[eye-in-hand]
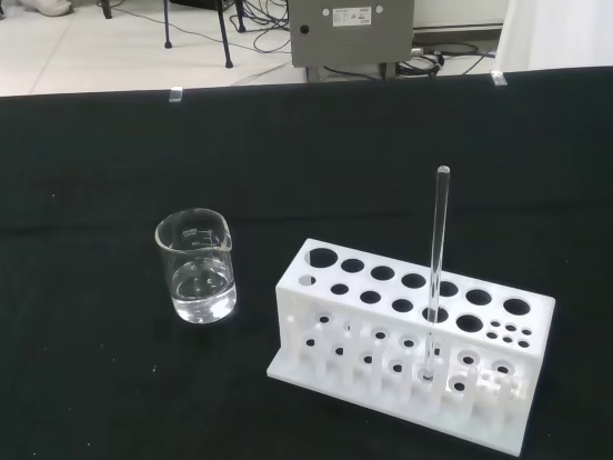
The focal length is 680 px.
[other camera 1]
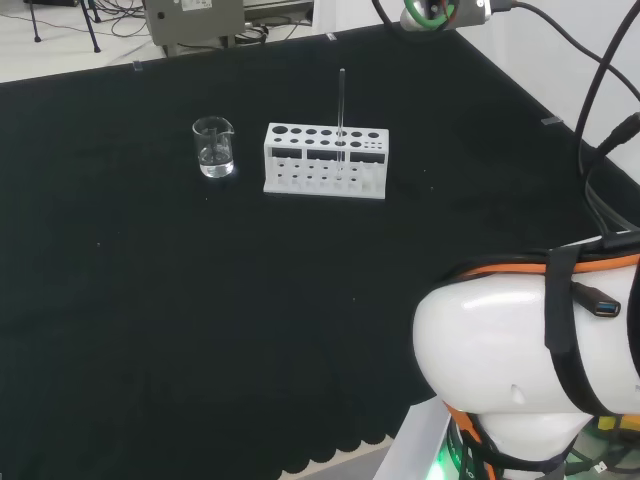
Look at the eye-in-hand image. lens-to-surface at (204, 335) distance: 0.672 m
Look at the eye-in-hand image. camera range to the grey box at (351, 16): 2.536 m
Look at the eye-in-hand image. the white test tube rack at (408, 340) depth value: 0.565 m
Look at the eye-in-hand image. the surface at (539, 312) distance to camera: 0.552 m
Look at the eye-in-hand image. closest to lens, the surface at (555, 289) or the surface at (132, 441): the surface at (132, 441)
